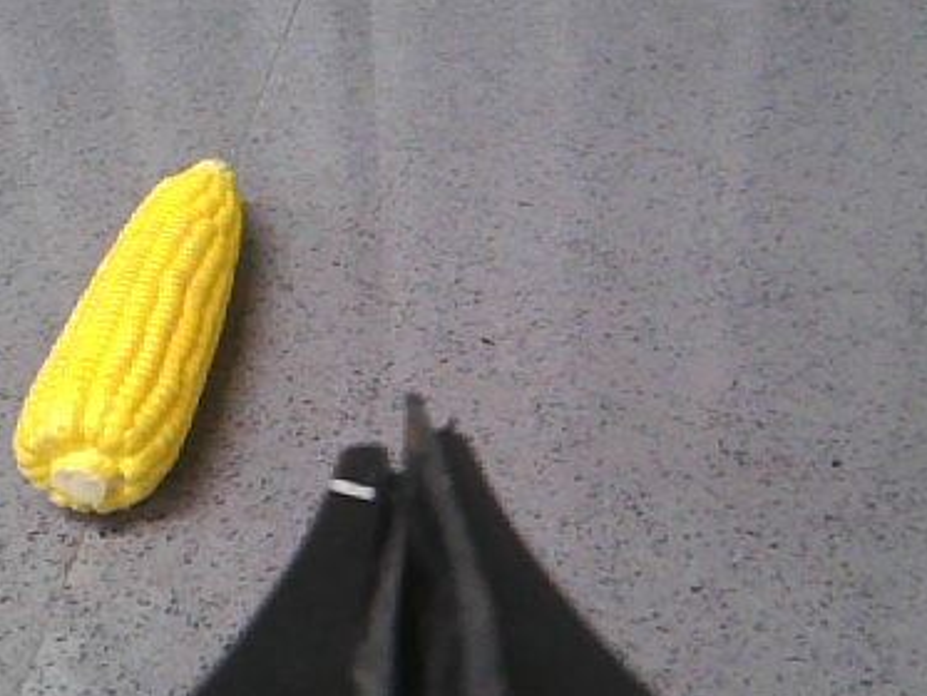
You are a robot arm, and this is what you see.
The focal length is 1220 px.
Do you need to move left to be aligned with the corn seen at (x=110, y=403)?
yes
